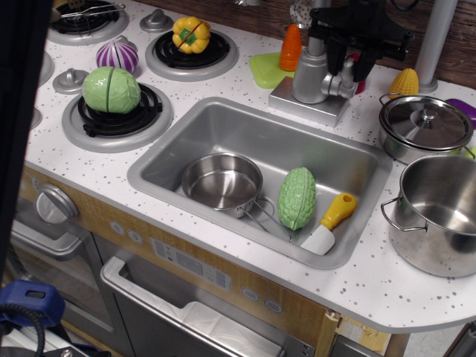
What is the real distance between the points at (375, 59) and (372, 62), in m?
0.006
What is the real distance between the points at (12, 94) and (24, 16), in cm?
2.5
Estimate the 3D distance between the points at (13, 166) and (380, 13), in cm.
39.3
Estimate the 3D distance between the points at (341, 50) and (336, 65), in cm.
1.7
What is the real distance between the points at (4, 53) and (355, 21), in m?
0.360
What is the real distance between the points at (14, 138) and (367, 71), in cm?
39.1
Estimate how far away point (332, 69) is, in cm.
49.2
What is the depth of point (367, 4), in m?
0.409
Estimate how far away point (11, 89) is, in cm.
15.0
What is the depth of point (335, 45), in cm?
46.2
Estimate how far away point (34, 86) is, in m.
0.156
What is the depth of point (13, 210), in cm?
17.2
